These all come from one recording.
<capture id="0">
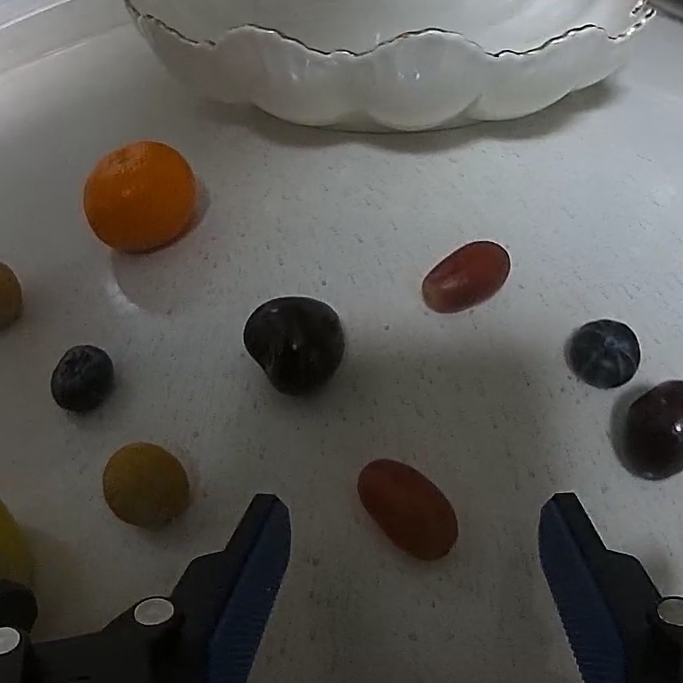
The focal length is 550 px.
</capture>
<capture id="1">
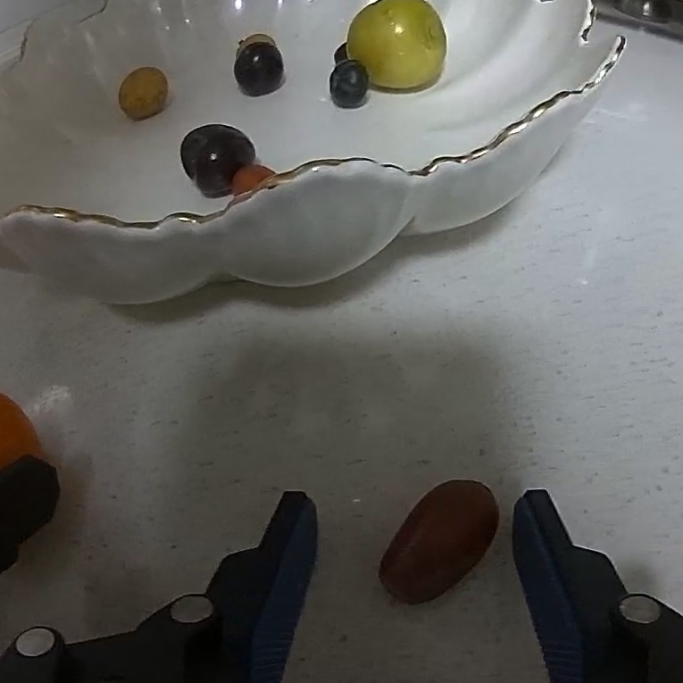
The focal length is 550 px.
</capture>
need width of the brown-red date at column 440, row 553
1.9 cm
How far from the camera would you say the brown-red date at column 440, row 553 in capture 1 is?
11.2 cm
